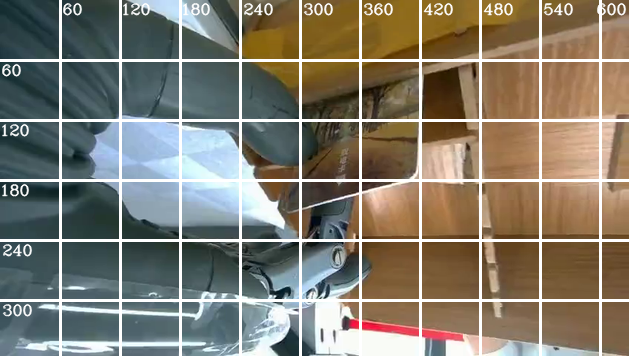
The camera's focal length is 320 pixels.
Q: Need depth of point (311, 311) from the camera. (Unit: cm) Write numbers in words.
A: One hundred sixteen centimetres.
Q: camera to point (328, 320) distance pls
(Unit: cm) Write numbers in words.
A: One hundred twenty-nine centimetres.
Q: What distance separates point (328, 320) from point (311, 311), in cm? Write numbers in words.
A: Seventeen centimetres.
